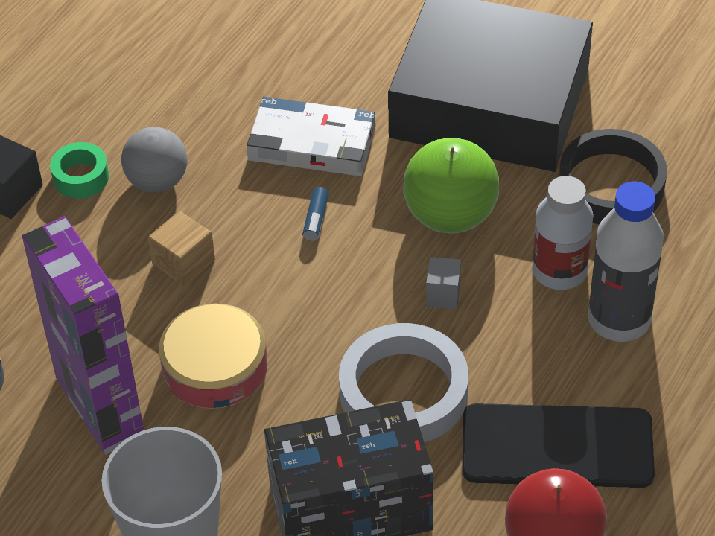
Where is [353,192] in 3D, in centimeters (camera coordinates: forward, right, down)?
(170.7, -0.4, -6.6)

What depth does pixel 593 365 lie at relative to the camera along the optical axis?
1.583 m

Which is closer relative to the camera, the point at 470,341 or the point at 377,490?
the point at 377,490

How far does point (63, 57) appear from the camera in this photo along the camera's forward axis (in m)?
1.820

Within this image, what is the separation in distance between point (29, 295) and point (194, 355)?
0.575 ft

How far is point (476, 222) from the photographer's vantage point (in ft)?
5.392

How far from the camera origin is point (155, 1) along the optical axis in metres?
1.865

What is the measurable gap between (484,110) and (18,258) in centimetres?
41.7

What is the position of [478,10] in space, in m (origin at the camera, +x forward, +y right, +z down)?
(1.760, 0.108, -0.230)

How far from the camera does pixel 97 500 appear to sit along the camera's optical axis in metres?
1.513

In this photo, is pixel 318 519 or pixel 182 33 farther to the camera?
pixel 182 33

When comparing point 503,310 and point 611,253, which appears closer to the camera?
point 611,253

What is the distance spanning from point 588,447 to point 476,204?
232 mm

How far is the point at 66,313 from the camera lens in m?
1.424

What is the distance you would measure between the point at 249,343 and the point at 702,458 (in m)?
0.366

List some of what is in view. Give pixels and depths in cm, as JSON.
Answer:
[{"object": "box", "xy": [351, 474], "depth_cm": 142.7}]

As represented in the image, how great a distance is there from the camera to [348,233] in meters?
1.677

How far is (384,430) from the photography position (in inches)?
57.12
